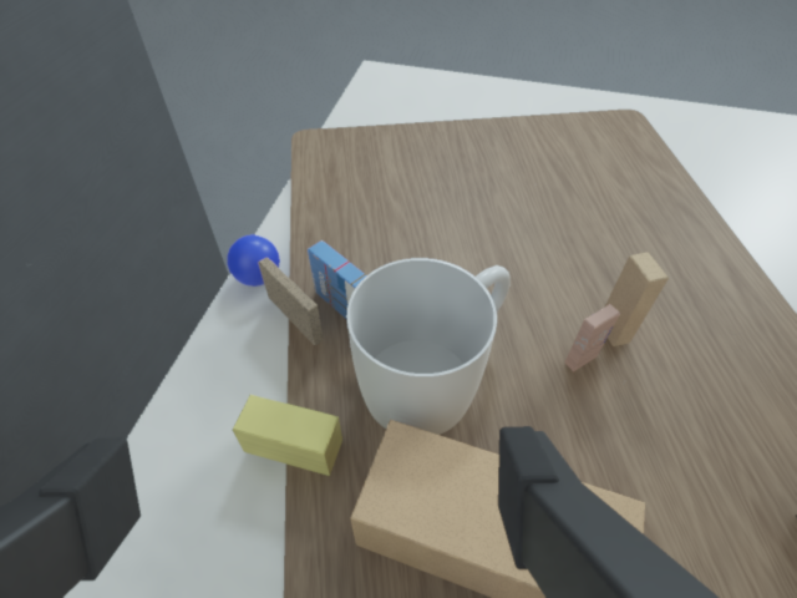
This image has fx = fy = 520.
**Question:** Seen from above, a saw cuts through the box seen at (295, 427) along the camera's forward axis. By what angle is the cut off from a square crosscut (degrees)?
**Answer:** 15

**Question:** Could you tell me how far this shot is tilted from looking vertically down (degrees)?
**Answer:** 40

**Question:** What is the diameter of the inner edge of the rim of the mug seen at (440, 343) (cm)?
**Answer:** 8.0

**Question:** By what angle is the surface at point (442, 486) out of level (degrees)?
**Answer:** 0

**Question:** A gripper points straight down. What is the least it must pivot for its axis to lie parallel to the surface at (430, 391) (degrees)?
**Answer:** 1

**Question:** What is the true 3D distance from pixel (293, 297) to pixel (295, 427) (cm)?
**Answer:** 9.2

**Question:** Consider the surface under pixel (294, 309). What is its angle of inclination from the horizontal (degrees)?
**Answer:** 90

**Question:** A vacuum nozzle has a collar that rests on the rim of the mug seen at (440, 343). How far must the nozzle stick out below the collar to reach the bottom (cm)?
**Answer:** 7.8

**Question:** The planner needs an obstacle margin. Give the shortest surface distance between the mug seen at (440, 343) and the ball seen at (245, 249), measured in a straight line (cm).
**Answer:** 10.3

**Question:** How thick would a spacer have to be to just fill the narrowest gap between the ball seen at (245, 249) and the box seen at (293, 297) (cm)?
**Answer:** 0.6

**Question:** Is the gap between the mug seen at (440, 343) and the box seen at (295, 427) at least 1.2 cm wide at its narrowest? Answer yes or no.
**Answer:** yes

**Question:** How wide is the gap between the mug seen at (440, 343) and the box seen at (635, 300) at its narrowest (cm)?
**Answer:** 7.4

